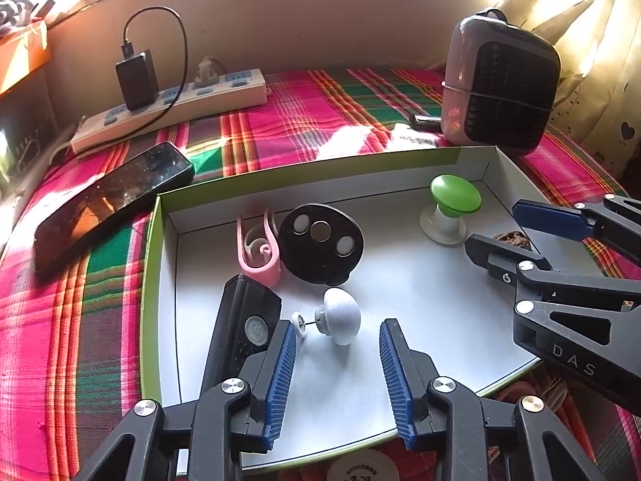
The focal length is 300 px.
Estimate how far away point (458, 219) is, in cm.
17.5
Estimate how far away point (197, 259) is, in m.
0.162
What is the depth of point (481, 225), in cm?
19.1
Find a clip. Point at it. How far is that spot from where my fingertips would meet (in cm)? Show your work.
Where the fingertips would meet: at (335, 329), depth: about 13.1 cm
Clip: at (256, 249), depth: about 15.3 cm
Ahead = object depth - fingertip depth = 15.3 - 13.1 = 2.2 cm
Right of the fingertips: about -4.1 cm
Down from the fingertips: about -3.6 cm
Straight-line distance = sqrt(ahead^2 + right^2 + down^2) = sqrt(2.2^2 + (-4.1)^2 + (-3.6)^2) = 5.9 cm
